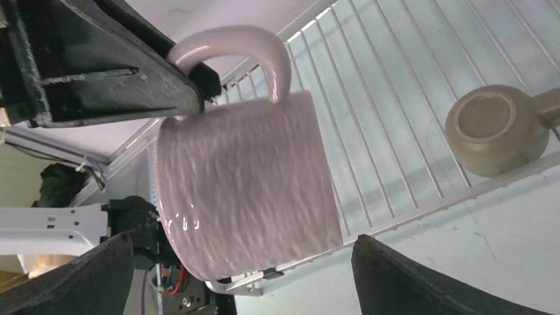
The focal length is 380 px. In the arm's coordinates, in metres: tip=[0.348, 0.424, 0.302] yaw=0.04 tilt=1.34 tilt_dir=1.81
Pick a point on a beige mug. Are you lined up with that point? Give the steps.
Beige mug: at (247, 205)
Going straight down, the gripper lands at: (444, 297)
Gap right in the picture ≈ -0.015 m
Gap up in the picture ≈ 0.023 m
Picture right, in the arm's axes = (cos(yaw), sin(yaw)) = (cos(0.04), sin(0.04)) = (0.999, 0.040)
Picture up, in the arm's axes = (-sin(yaw), cos(yaw)) = (-0.040, 0.999)
Move = gap right × picture right + gap up × picture up = -0.015 × (0.999, 0.040) + 0.023 × (-0.040, 0.999) = (-0.016, 0.022) m
Goal = tip + move = (0.348, 0.424) + (-0.016, 0.022) = (0.332, 0.446) m
Distance to move = √((-0.016)² + 0.022²) = 0.027 m
Lined up (within 0.02 m)? 0.027 ≥ 0.02, so no
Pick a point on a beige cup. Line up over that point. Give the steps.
Beige cup: at (501, 121)
Going straight down, the gripper lands at: (444, 297)
Gap right in the picture ≈ 0.083 m
Gap up in the picture ≈ 0.108 m
Picture right, in the arm's axes = (cos(yaw), sin(yaw)) = (cos(0.04), sin(0.04)) = (0.999, 0.040)
Picture up, in the arm's axes = (-sin(yaw), cos(yaw)) = (-0.040, 0.999)
Move = gap right × picture right + gap up × picture up = 0.083 × (0.999, 0.040) + 0.108 × (-0.040, 0.999) = (0.079, 0.111) m
Goal = tip + move = (0.348, 0.424) + (0.079, 0.111) = (0.427, 0.535) m
Distance to move = √(0.079² + 0.111²) = 0.136 m
Lined up to begin with (within 0.02 m)? 0.136 ≥ 0.02, so no
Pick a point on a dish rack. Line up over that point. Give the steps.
Dish rack: at (407, 43)
Going straight down, the gripper lands at: (444, 297)
Gap right in the picture ≈ 0.014 m (as if seen from straight overhead; perspective puts the point's pixel left of the landing spot)
Gap up in the picture ≈ 0.288 m
Picture right, in the arm's axes = (cos(yaw), sin(yaw)) = (cos(0.04), sin(0.04)) = (0.999, 0.040)
Picture up, in the arm's axes = (-sin(yaw), cos(yaw)) = (-0.040, 0.999)
Move = gap right × picture right + gap up × picture up = 0.014 × (0.999, 0.040) + 0.288 × (-0.040, 0.999) = (0.002, 0.288) m
Goal = tip + move = (0.348, 0.424) + (0.002, 0.288) = (0.350, 0.712) m
Distance to move = √(0.002² + 0.288²) = 0.288 m
Lined up to begin with (within 0.02 m)? 0.288 ≥ 0.02, so no
